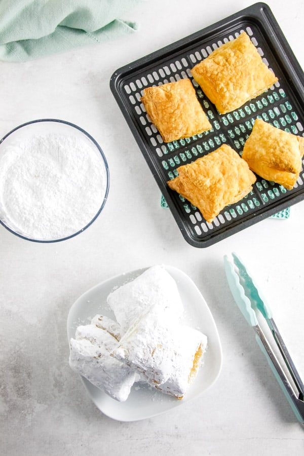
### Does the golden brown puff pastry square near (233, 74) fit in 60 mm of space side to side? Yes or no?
No.

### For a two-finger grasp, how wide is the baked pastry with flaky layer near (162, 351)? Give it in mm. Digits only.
106

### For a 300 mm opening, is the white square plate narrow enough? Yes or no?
Yes.

